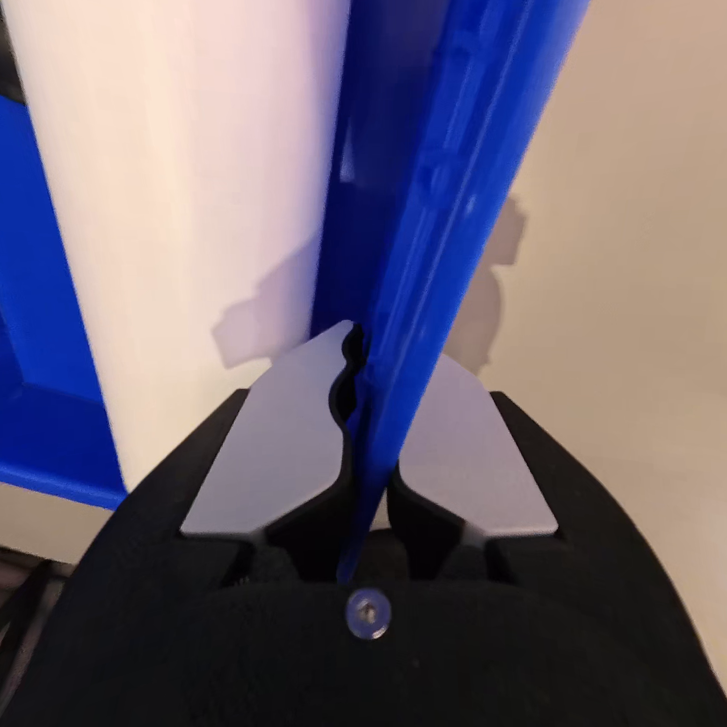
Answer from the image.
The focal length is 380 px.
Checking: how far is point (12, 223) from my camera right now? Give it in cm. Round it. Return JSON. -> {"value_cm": 17}
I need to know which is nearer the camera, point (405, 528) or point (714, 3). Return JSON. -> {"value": "point (405, 528)"}
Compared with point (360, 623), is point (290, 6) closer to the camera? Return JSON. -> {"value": false}
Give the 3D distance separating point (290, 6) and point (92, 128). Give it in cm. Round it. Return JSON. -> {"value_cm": 5}
